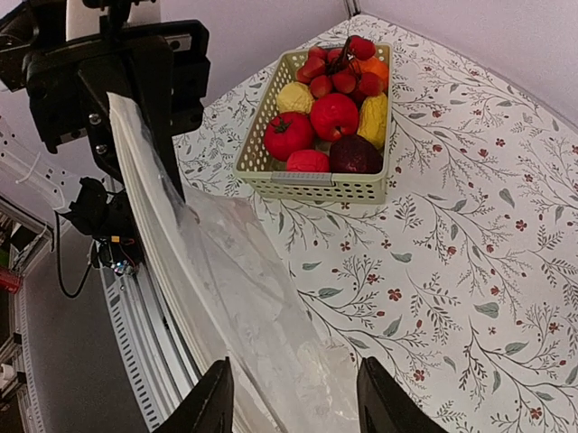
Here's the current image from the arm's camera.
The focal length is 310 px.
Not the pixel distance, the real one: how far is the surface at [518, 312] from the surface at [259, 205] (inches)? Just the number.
15.8
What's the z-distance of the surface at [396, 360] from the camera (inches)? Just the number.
12.5
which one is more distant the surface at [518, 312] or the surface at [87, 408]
surface at [87, 408]
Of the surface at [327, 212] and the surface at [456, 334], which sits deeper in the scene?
surface at [327, 212]
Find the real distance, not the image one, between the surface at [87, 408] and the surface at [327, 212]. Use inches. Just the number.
22.1
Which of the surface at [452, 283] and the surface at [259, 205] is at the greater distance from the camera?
surface at [259, 205]
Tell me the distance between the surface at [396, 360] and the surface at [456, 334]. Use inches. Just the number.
3.1
